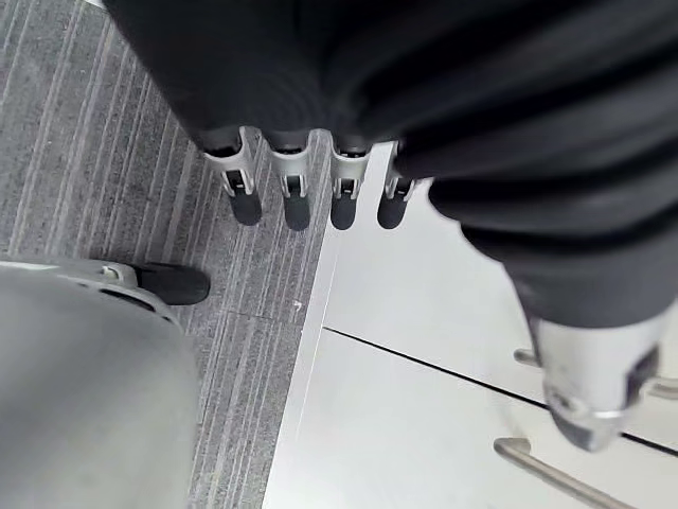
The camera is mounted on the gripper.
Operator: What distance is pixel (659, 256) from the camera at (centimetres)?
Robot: 8.0 cm
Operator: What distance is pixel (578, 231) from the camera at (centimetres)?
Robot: 8.2 cm
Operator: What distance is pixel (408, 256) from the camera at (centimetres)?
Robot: 36.2 cm
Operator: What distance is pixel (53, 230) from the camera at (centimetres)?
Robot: 46.7 cm
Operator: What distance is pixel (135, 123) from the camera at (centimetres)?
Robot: 50.2 cm
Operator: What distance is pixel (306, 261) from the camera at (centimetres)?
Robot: 63.3 cm
